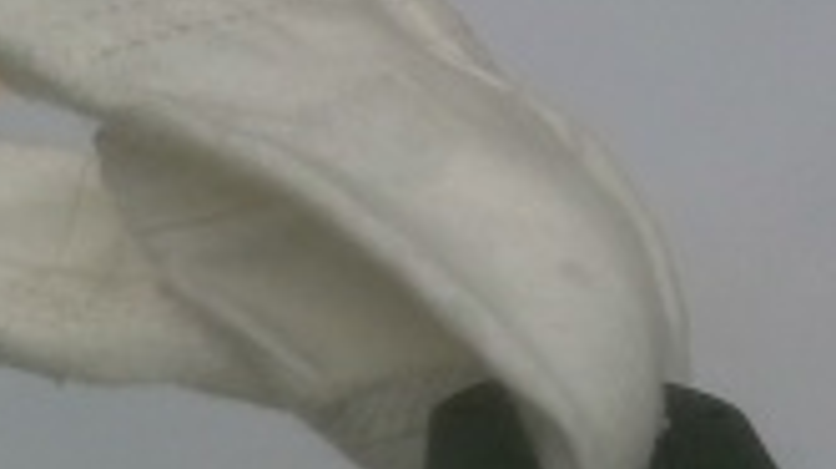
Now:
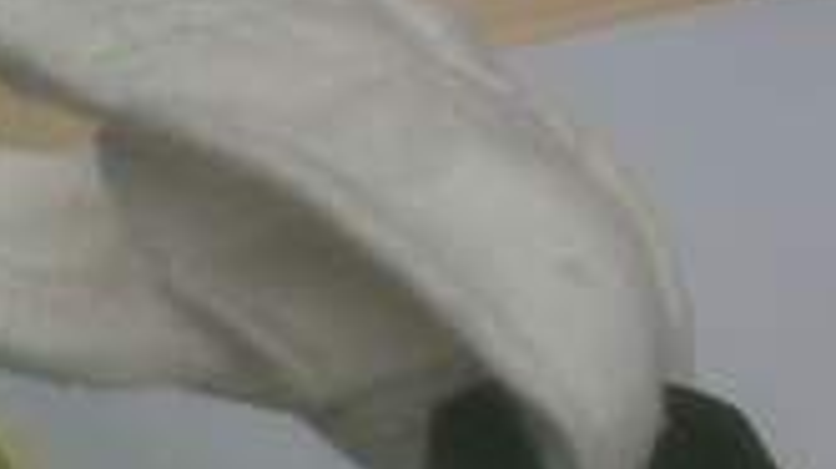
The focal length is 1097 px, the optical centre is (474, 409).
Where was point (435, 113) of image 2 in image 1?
moved
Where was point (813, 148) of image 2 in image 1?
[621, 96]
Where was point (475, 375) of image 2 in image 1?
moved
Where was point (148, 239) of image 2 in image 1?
moved
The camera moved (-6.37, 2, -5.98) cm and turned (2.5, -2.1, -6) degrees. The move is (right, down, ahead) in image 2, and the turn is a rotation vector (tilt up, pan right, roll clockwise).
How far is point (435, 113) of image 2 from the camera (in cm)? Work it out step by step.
In image 1: it moved, so can't triangulate
Depth: about 11.1 cm
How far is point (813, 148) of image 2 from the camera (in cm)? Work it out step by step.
In image 1: (621, 96)
Lens distortion: small
With the camera's turn undone = (621, 96) rotated by (-2.5, 2.1, 6) degrees = (690, 164)
Parallax in x = 690 - 813 = -123 px
Pixels from centre = 690 - 474 = 216 px
Depth = (focal length * move right - pixels from centre * move ahead) / parallax = (1097 * (-6.37) - 216 * (-5.98)) / (-123) = (-6987.89 - (-1291.68)) / (-123) = -5696.21 / (-123) = 46.3 cm
